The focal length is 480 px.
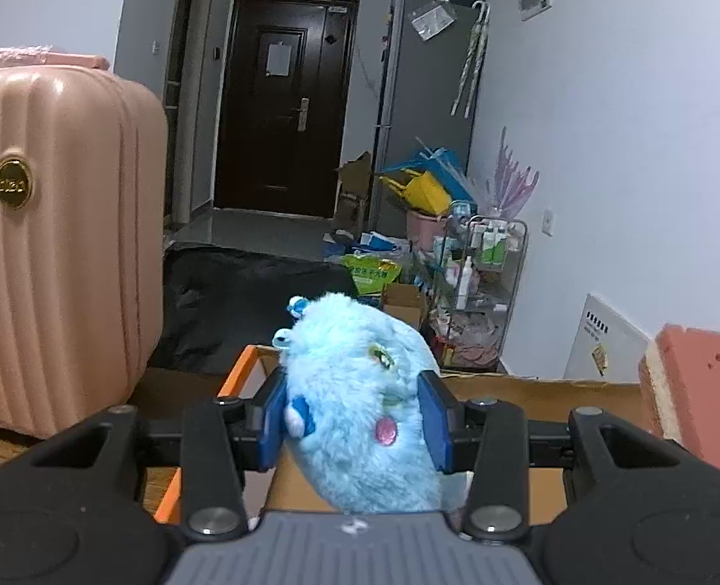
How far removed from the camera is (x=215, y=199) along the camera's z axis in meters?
4.53

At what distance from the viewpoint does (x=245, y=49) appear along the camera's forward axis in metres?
4.02

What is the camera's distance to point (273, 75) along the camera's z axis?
162.61 inches

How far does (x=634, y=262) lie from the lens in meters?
1.12

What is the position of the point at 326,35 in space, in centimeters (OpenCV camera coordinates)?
(-30.8, -237.4, 402.6)

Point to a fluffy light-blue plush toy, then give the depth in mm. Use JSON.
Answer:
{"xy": [360, 399], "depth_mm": 132}

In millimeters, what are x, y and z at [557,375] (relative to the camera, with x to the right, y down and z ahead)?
(648, 278, 1486)

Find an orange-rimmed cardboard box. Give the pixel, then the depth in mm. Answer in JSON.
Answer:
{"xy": [237, 370], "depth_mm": 274}

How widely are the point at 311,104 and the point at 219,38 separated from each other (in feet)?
3.53

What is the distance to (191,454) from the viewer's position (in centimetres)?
8.0

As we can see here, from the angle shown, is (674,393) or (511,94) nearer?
(674,393)

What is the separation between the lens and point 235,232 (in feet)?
12.60

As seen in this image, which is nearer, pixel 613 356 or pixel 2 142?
pixel 2 142

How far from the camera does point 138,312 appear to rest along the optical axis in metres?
0.31

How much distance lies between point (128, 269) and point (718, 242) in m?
1.03

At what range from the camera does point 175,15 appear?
2.88 m

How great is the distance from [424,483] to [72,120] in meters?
0.22

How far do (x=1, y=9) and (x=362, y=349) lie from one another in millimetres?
3082

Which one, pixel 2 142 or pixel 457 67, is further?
pixel 457 67
